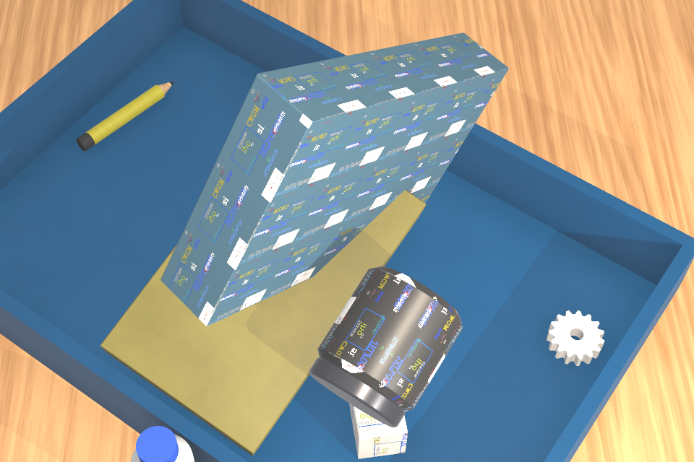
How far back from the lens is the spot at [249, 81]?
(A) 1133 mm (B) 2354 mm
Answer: A
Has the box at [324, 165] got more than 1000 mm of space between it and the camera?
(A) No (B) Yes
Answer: A
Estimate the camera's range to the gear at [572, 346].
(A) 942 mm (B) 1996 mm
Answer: A
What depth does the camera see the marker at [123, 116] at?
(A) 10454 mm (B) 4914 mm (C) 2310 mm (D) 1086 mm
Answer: D
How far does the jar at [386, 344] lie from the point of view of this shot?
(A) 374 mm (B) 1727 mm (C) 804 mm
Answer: C
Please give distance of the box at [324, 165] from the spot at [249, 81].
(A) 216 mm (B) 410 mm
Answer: B
